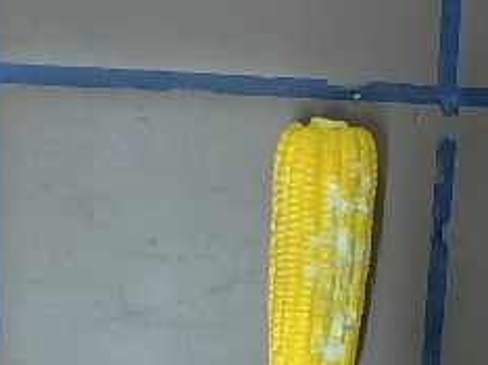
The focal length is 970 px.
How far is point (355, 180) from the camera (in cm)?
46.6
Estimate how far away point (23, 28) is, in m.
0.491
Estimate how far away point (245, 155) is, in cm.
50.6
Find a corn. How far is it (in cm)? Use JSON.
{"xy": [324, 197], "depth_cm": 46.3}
